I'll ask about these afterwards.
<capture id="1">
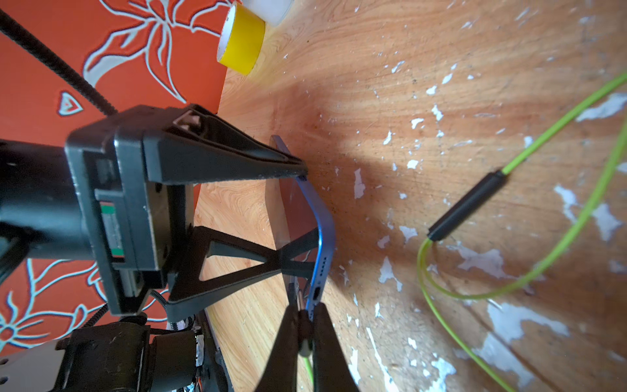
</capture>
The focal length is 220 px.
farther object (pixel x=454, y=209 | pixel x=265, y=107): Pixel x=265, y=107
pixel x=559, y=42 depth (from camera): 3.3 inches
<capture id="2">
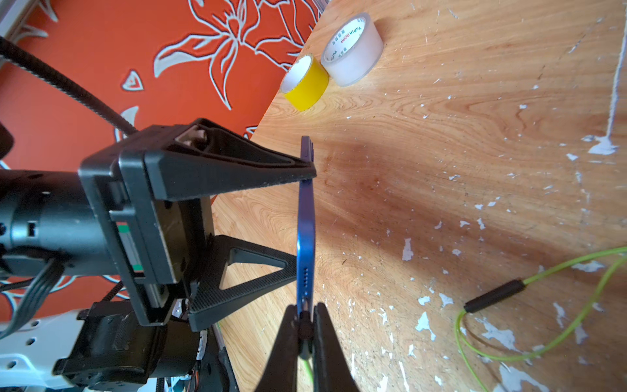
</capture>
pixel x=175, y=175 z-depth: 3.7 inches
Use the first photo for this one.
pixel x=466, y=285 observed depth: 3.7 inches
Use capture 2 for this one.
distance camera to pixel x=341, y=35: 15.3 inches
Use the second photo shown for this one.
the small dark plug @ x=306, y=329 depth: 3.2 inches
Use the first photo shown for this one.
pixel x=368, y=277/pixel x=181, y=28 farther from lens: Pixel x=181, y=28
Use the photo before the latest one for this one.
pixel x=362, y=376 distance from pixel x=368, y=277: 2.0 inches
